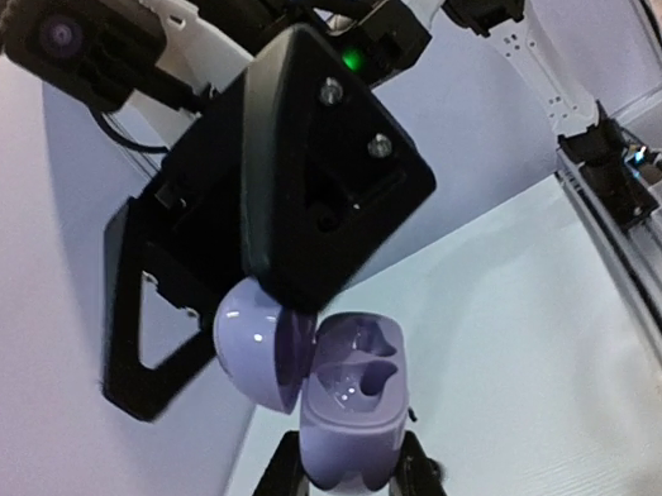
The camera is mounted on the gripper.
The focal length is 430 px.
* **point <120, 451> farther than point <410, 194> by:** 472mm.
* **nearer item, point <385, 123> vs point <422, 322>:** Point <385, 123>.
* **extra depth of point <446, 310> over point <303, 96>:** 576mm.
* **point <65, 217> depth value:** 715mm.
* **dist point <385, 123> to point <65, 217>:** 791mm.
